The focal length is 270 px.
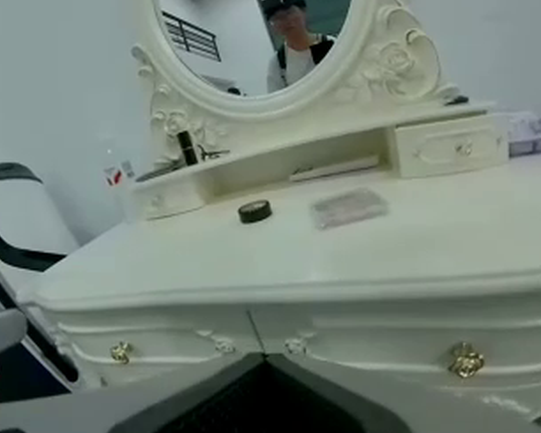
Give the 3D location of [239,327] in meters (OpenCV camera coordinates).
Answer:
(-0.032, 0.117, 0.266)

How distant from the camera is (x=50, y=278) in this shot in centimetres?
40.8

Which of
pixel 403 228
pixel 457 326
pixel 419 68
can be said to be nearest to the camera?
pixel 457 326

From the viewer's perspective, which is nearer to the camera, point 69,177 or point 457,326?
point 457,326

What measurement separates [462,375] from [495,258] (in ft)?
0.367

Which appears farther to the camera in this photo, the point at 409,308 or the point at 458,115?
the point at 458,115

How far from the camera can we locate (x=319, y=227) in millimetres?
306

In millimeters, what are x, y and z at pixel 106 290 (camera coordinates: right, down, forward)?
(-207, 93, 298)

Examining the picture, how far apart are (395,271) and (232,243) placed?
0.201 metres

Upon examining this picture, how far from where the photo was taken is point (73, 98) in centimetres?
64.8

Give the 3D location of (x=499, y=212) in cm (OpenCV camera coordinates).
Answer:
(22.6, -0.5, 22.0)

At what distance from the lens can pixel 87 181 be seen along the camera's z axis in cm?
74.5

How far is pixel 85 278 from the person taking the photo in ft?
1.171

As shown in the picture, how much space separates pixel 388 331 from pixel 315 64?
51.6 cm

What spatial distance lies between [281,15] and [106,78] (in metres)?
0.476

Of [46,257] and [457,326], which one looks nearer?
[457,326]

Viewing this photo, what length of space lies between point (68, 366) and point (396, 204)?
85.5cm

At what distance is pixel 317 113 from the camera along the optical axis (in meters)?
0.526

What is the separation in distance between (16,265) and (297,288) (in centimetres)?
71.5

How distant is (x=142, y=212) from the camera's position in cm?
59.3

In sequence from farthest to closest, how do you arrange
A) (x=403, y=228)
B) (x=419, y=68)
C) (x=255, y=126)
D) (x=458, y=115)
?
1. (x=255, y=126)
2. (x=419, y=68)
3. (x=458, y=115)
4. (x=403, y=228)

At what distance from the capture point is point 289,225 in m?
0.337

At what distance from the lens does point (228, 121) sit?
22.75 inches
